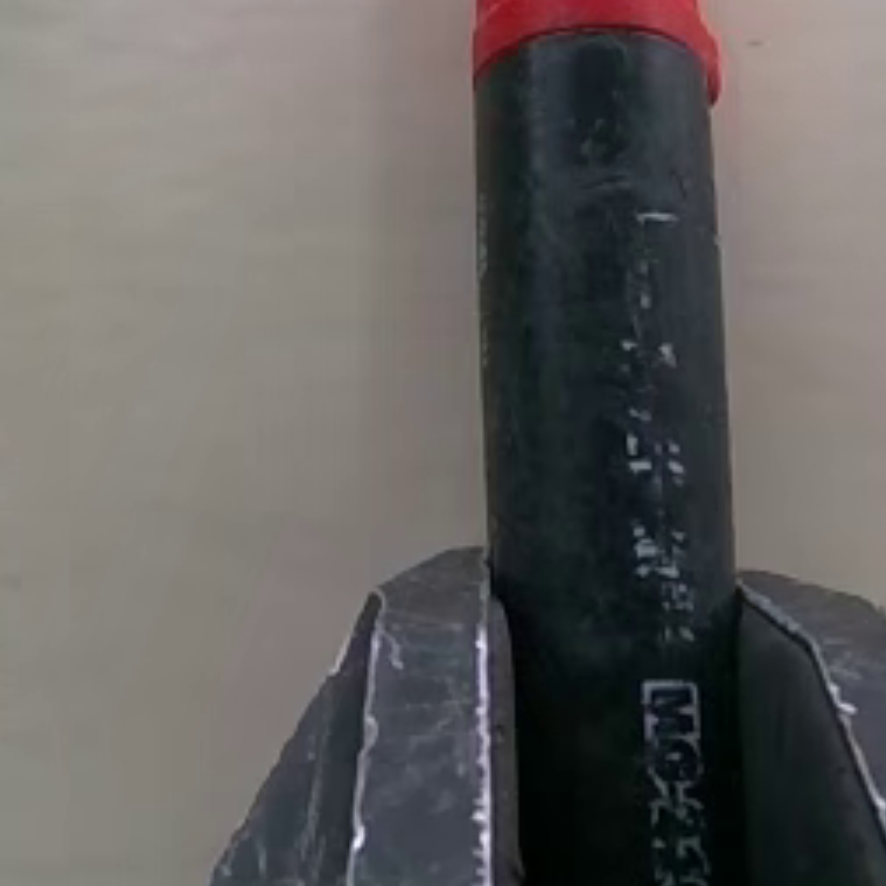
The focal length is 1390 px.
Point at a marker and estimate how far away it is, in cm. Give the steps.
Position in the image: (593, 50)
Edges: (488, 490), (729, 477)
Apparent size = √((729 - 488)² + (490 - 477)²) = 241 px
True size ≈ 1.6 cm
Depth = focal length · true size / apparent size = 1390 · 1.6 / 241 = 9.2 cm
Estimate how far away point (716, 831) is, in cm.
8.4
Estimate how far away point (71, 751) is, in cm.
10.3
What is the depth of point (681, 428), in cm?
9.1
